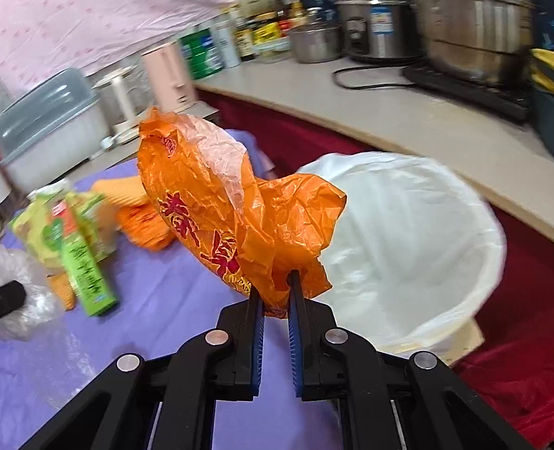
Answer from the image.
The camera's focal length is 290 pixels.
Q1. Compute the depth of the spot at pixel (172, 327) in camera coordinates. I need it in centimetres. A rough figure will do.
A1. ~27 cm

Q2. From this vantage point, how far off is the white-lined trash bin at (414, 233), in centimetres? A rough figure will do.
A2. ~38 cm

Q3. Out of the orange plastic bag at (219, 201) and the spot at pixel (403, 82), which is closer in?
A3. The orange plastic bag at (219, 201)

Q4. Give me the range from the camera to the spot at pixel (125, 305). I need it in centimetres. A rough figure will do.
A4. ~30 cm

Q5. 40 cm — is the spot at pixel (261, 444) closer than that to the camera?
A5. Yes

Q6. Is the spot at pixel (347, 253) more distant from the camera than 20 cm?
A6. Yes

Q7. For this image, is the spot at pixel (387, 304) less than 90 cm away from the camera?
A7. Yes

